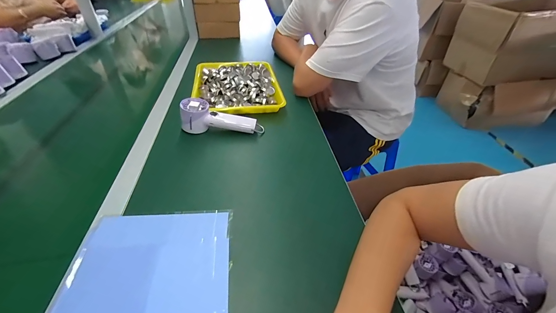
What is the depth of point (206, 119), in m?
0.579
